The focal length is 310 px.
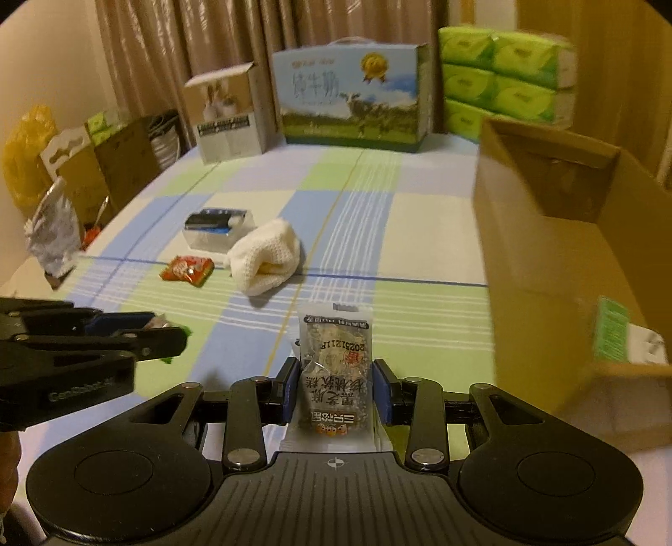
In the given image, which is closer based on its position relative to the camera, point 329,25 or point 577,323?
point 577,323

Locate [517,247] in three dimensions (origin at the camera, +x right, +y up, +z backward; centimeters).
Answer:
(12.5, 3.0, -18.9)

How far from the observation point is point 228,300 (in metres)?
0.311

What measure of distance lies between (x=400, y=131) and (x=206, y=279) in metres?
0.399

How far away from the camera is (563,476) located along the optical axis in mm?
42

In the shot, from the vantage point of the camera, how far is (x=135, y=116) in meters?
1.392

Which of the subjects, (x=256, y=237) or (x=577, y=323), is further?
(x=256, y=237)

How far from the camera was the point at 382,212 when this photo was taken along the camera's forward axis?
1.283 ft

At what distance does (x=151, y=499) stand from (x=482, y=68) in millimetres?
652

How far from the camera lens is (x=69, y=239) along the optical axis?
32.93 inches

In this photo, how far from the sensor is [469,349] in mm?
243

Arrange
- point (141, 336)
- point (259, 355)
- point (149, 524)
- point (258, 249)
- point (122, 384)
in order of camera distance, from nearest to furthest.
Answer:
point (149, 524) → point (122, 384) → point (141, 336) → point (259, 355) → point (258, 249)

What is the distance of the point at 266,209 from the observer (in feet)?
1.386

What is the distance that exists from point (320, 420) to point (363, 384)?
0.95 inches

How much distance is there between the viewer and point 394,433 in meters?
0.179

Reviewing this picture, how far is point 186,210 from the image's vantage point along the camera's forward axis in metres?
0.455

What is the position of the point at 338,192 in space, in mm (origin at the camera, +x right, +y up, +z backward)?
(5, 140, -435)

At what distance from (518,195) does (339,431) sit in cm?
18.4

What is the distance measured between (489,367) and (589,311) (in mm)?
146

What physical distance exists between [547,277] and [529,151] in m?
0.265

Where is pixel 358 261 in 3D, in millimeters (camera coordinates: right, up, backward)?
(25, 31, -330)

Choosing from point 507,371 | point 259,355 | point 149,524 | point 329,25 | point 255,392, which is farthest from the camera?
point 329,25

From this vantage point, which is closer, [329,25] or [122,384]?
[122,384]
